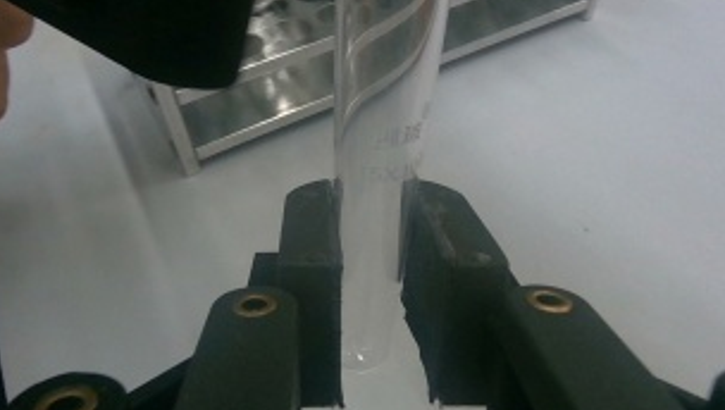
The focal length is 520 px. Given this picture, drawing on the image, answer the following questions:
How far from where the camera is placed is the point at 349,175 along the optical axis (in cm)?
8.4

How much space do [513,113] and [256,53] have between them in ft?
0.405

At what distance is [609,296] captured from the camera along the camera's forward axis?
18.6cm

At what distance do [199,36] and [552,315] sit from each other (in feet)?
0.190

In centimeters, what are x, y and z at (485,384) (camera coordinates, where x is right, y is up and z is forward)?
(2.0, -2.9, 8.3)

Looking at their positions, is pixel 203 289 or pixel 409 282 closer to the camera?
pixel 409 282

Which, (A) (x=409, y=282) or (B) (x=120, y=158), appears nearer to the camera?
(A) (x=409, y=282)

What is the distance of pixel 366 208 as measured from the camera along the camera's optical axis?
86 mm

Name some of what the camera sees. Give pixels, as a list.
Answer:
- clear glass test tube (385, 170)

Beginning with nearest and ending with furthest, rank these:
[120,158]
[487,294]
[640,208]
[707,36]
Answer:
[487,294] < [640,208] < [120,158] < [707,36]

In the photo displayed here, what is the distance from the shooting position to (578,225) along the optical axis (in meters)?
0.208

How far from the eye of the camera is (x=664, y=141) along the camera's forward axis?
0.784ft

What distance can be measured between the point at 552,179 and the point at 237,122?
5.42 inches

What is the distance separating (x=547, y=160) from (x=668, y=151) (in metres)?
0.054

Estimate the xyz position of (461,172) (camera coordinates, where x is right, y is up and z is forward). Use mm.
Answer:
(42, 14, 228)

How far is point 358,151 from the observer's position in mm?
81

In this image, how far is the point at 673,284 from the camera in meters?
0.190

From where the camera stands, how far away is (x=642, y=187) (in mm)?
221
